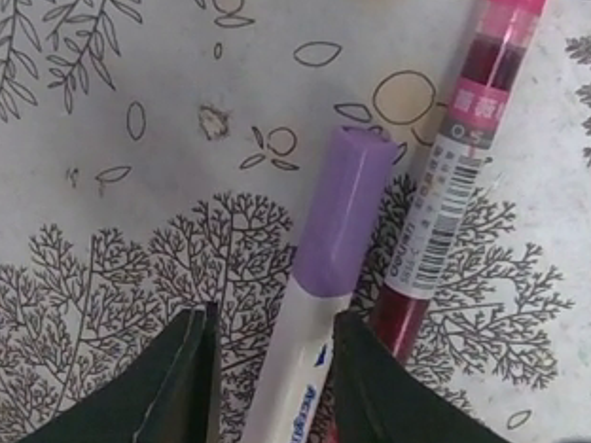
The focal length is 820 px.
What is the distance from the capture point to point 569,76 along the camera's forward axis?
0.470ft

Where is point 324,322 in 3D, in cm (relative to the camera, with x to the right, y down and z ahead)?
(0.6, 1.9, 15.5)

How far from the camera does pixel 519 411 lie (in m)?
0.162

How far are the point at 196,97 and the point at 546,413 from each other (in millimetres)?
92

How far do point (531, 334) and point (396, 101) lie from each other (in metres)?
0.052

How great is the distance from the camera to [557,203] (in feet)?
0.491

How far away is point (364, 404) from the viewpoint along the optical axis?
9.4 centimetres

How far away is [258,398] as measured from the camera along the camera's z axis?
166 millimetres

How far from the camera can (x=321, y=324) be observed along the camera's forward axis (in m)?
0.155

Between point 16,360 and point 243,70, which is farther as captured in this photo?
point 16,360

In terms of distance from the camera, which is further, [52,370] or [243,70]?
[52,370]

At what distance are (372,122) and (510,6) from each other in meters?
0.032

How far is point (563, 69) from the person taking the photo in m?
0.143

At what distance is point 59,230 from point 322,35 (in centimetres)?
6.9

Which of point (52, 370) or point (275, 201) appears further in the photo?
point (52, 370)

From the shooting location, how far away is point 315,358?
15.8cm

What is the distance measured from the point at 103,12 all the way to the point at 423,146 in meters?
0.067

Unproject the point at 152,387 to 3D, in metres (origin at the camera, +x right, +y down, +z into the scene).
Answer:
(-0.017, 0.020, 0.097)

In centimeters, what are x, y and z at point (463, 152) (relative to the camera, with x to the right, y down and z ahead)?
(2.9, -1.2, 14.1)

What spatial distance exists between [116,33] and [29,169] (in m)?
0.035

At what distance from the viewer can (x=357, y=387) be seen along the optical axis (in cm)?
10.0
